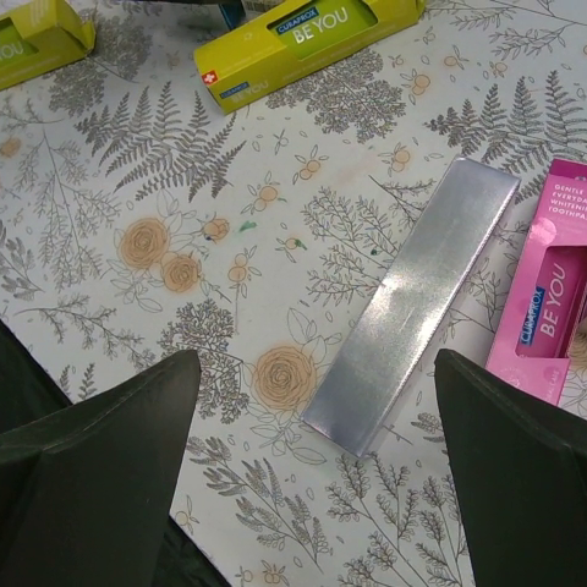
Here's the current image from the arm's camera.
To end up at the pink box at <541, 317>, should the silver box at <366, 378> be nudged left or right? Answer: right
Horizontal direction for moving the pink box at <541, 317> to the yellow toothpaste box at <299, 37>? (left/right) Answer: left
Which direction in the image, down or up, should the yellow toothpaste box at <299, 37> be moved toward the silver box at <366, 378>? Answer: down
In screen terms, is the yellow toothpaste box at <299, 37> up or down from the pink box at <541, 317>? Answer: up
